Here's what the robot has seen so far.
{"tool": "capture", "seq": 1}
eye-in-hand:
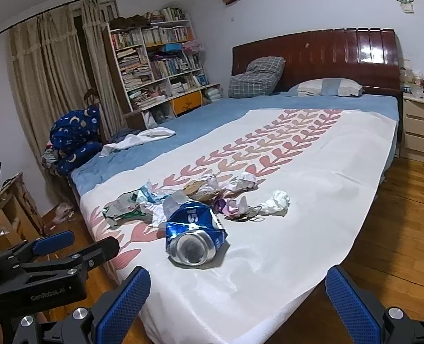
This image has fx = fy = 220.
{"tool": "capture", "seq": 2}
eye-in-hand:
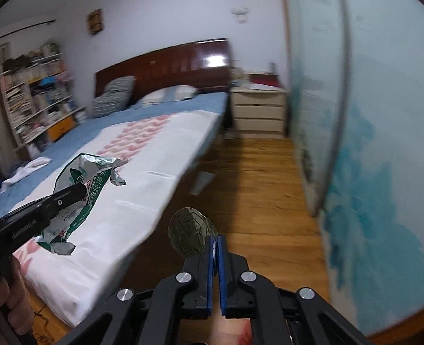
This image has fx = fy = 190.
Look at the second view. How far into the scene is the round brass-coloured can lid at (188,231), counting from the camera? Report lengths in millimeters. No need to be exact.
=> roughly 134 millimeters
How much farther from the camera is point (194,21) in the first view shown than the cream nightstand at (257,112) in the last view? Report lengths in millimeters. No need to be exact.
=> 945 millimeters
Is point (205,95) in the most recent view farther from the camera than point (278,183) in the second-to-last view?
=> yes
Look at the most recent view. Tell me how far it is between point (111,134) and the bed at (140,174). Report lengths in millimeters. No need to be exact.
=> roughly 780 millimeters
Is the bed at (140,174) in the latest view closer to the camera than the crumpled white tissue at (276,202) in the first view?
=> no
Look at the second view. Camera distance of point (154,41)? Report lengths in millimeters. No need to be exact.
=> roughly 1783 millimeters
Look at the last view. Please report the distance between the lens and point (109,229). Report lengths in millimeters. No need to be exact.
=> roughly 388 millimeters
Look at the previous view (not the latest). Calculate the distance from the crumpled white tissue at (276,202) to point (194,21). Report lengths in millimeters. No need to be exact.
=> roughly 3218 millimeters
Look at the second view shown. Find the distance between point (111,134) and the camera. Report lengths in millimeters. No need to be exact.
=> roughly 1156 millimeters
